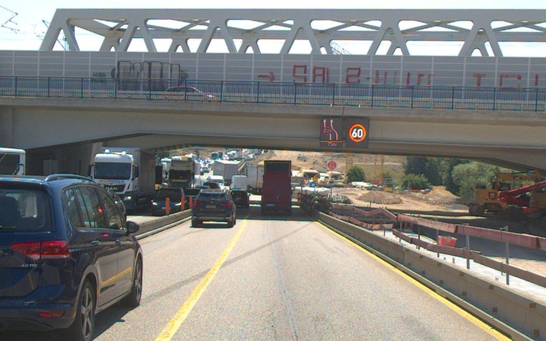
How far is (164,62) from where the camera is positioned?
61.6 metres

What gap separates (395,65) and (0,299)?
53329mm

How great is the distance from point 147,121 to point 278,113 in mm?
9231

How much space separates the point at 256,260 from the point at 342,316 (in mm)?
8036

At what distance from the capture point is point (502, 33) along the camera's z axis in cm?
6622

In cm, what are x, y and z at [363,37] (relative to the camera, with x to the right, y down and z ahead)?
(822, -1147, 6892)

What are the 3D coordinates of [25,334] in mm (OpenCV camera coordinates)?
(-1979, 1253, 6098)

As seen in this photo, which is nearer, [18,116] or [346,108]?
[18,116]

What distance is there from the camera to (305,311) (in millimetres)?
9995

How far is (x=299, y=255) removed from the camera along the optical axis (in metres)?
19.0

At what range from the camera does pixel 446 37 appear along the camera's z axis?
67.3 metres

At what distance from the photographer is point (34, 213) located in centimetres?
626

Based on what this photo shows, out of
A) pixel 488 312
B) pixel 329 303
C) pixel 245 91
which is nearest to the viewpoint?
pixel 488 312

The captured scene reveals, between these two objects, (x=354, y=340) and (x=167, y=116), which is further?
(x=167, y=116)

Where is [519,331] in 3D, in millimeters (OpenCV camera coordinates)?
(2663, 1660, 8103)

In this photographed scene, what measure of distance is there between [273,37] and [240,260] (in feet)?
181

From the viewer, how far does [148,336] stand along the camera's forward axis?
8.18 m

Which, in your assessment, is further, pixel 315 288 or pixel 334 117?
pixel 334 117

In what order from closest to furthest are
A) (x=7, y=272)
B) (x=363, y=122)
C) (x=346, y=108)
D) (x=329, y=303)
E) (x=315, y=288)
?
(x=7, y=272), (x=329, y=303), (x=315, y=288), (x=363, y=122), (x=346, y=108)

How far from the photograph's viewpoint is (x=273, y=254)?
19.4 metres

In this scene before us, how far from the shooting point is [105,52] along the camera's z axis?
74645 millimetres

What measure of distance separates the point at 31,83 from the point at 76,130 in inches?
627

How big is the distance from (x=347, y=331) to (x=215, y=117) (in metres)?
40.4
